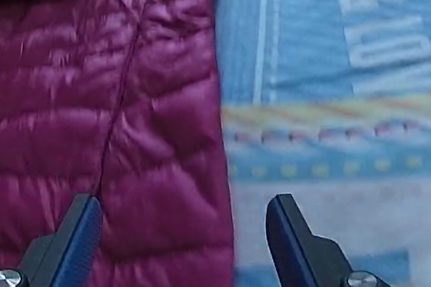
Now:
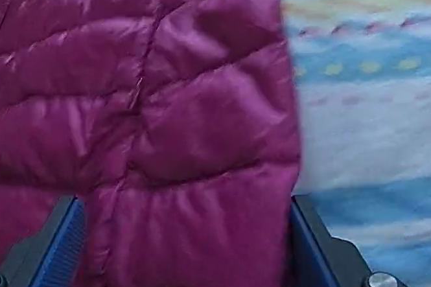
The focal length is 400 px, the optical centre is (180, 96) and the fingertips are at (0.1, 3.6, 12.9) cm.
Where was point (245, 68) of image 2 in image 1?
[188, 169]
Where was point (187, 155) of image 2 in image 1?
[142, 238]
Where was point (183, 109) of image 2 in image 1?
[137, 199]
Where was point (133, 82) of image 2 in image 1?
[95, 170]
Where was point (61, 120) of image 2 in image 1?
[33, 198]
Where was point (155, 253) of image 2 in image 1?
out of view
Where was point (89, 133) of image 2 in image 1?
[57, 212]
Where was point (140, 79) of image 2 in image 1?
[101, 168]
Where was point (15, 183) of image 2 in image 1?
out of view
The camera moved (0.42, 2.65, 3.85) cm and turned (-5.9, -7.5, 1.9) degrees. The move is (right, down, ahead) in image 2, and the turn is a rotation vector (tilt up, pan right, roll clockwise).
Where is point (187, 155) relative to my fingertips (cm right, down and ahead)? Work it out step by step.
In image 1: (142, 238)
Lens distortion: too large to triangulate
Depth ~ 13.3 cm
Right of the camera = (x - centre x) * depth / focal length = (187 - 180) * 13.3 / 400 = 0.2 cm
Down from the camera = (y - centre y) * depth / focal length = (155 - 96) * 13.3 / 400 = 2.0 cm
From the fingertips = (right, down, depth) - fingertips = (0.2, 2.0, 13.3) - (0.1, 3.6, 12.9) = (0.1, -1.6, 0.4) cm
Between the fingers? maybe
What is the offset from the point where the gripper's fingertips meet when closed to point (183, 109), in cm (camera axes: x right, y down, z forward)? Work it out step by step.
In image 1: (137, 199)
Lens distortion: too large to triangulate
Depth ~ 14.3 cm
Right of the camera = (x - centre x) * depth / focal length = (183 - 180) * 14.3 / 400 = 0.1 cm
Down from the camera = (y - centre y) * depth / focal length = (109 - 96) * 14.3 / 400 = 0.5 cm
From the fingertips = (right, down, depth) - fingertips = (0.1, 0.5, 14.3) - (0.1, 3.6, 12.9) = (0.0, -3.1, 1.4) cm
Between the fingers? no
